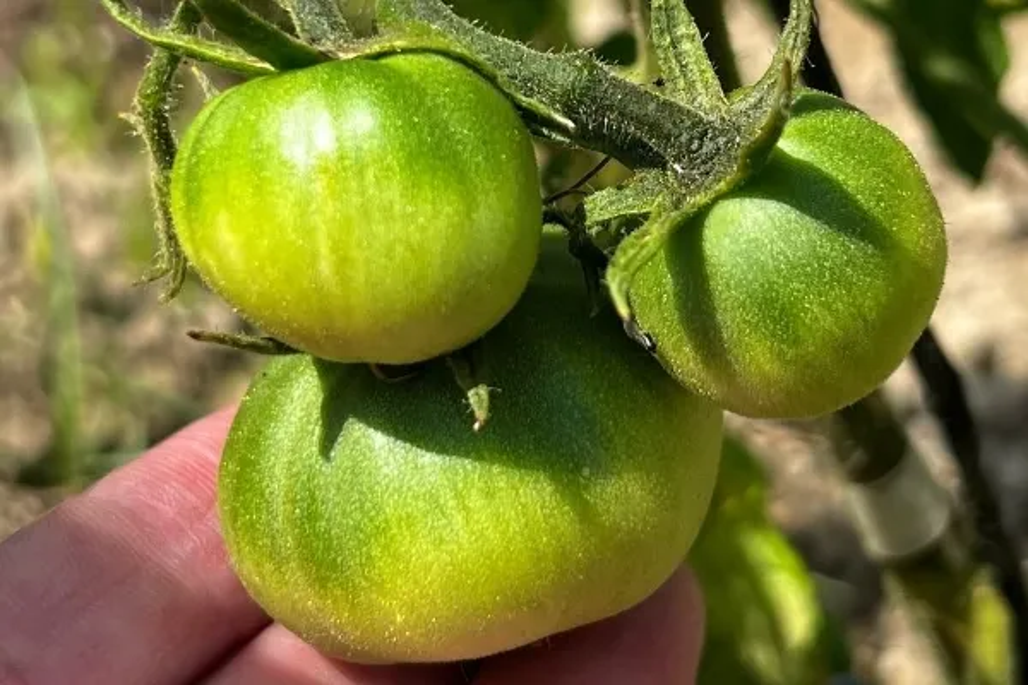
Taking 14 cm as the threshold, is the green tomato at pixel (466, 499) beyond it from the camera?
Yes
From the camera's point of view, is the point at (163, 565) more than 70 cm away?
No
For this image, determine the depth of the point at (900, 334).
20.3 cm
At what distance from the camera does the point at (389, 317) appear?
19.5 cm
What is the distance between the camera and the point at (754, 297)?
20.1 cm
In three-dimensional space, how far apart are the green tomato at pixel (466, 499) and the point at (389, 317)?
2.9 cm
